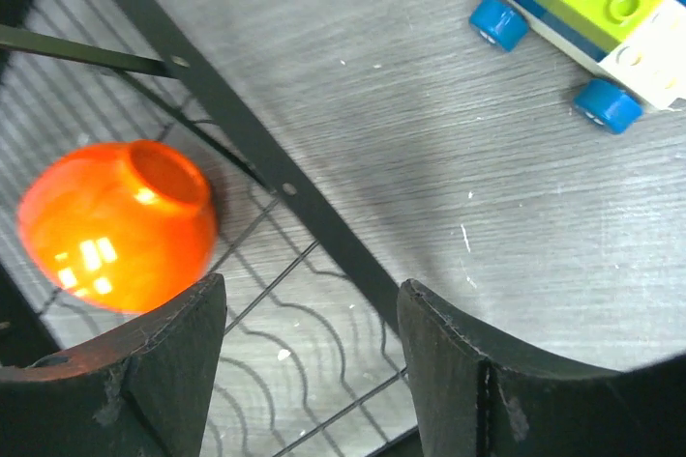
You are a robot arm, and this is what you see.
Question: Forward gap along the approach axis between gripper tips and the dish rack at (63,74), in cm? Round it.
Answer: around 24 cm

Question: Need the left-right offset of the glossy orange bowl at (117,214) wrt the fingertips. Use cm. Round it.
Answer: left: 10 cm

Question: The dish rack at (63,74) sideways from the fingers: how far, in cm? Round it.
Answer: left: 20 cm

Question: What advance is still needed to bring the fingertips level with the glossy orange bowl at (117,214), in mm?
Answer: around 65 mm

